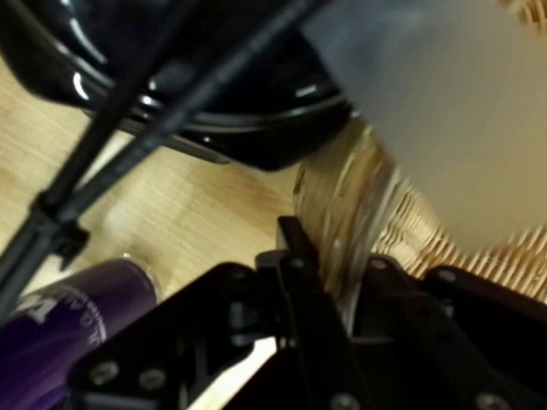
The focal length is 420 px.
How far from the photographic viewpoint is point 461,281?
0.123 metres

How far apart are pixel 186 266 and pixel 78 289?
86mm

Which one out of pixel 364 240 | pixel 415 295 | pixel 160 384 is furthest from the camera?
pixel 364 240

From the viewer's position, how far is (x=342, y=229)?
13.5cm

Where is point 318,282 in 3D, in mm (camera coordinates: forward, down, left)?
(119, 22, -12)

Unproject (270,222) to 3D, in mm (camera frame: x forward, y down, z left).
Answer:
(286, 12, 3)

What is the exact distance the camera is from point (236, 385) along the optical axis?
0.298 metres

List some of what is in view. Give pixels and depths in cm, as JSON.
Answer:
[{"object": "purple can", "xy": [63, 335], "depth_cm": 17.3}]

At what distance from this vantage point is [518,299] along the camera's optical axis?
11.7cm

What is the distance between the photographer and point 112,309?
0.208m

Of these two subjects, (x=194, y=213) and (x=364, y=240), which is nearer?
(x=364, y=240)

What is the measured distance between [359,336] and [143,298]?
0.151 meters

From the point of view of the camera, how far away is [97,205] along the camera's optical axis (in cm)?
25.9

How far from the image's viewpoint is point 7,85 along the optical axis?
0.238 metres

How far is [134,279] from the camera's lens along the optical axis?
243mm

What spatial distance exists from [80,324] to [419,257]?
0.659ft

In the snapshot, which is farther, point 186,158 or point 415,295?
point 186,158
